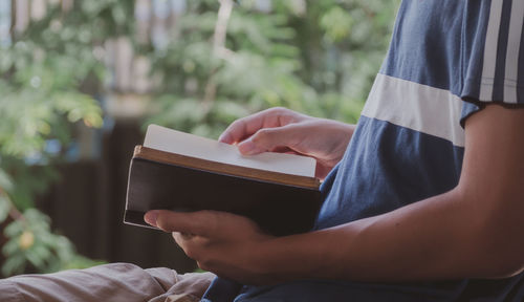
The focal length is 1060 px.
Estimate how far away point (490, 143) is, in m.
1.036
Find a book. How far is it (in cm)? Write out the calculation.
Position in the image: (220, 181)
Edge pixels: (130, 167), (319, 196)
Span in pixels = √((319 − 130)² + (196 − 167)²) = 191 px
Real span ≈ 21.0 cm
Depth = focal length × real span / span in pixels = 1060 × 21.0 / 191 = 116.5 cm
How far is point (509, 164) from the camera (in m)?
1.032
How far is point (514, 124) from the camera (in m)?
1.032
